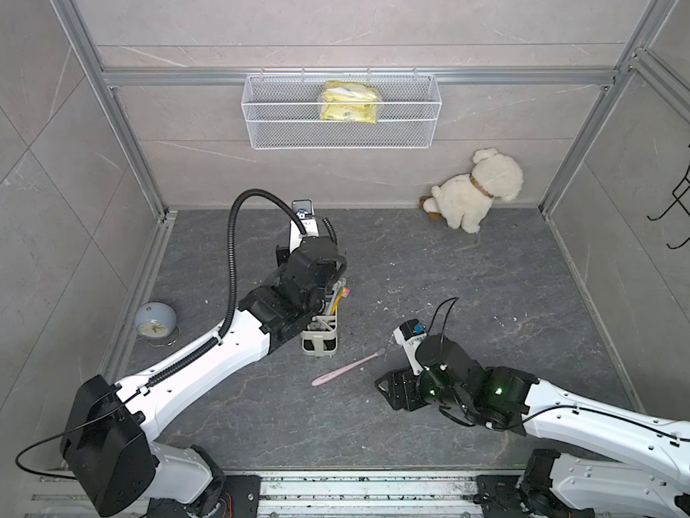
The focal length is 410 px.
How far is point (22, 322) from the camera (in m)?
0.74
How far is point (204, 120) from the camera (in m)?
1.03
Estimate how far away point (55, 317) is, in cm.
81.2
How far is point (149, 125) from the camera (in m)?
1.06
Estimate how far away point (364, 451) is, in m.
0.81
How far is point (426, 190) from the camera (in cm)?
119.1
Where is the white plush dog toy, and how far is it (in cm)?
(463, 201), 111.6 cm
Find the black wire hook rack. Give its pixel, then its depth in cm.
(686, 184), 77.5 cm
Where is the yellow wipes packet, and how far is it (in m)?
(343, 100), 0.895 m
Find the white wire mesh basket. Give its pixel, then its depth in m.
(303, 111), 0.917 m
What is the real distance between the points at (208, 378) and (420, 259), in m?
0.76
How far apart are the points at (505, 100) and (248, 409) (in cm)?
93.8
